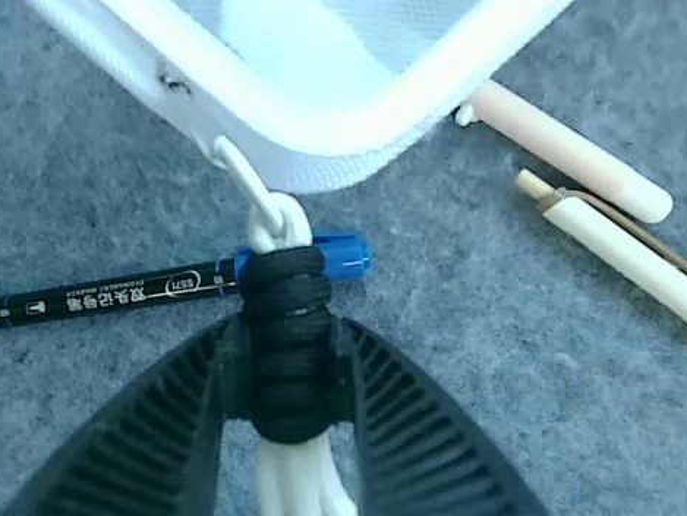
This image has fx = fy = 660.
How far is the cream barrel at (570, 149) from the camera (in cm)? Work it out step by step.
True span: about 1.2 cm
Opposite edges: (559, 170), (579, 133)
Span in the image = sqrt((579 - 559)^2 + (170 - 133)^2) = 42 px
Distance from the camera = focal length * true span / span in the image = 660 * 1.2 / 42 = 18.9 cm
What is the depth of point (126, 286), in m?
0.19
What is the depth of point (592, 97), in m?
0.21
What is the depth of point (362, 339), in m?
0.12
